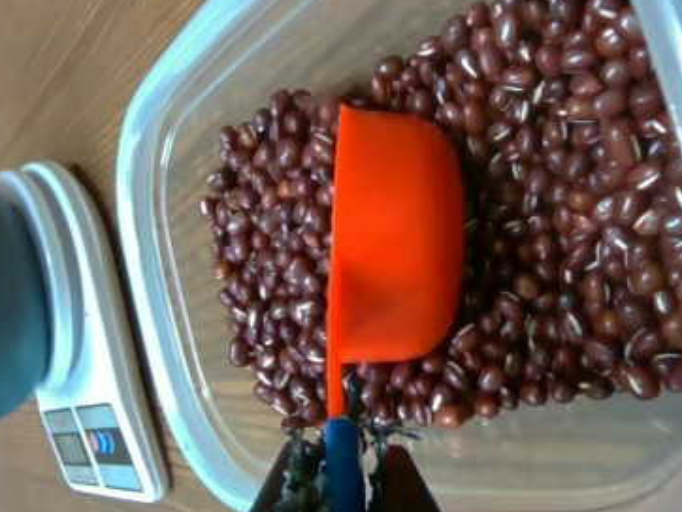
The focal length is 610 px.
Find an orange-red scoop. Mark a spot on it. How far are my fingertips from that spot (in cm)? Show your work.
Where the fingertips would meet: at (365, 476), depth ≈ 9.5 cm
Orange-red scoop: at (396, 226), depth ≈ 12.2 cm
Ahead = object depth - fingertip depth = 12.2 - 9.5 = 2.7 cm
Right of the fingertips ≈ 0.6 cm
Down from the fingertips ≈ -4.0 cm
Distance = √(ahead² + right² + down²) = √(2.7² + 0.6² + (-4.0)²) = 4.9 cm
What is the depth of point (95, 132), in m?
0.368
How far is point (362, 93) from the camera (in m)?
0.159
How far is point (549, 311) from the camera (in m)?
0.135
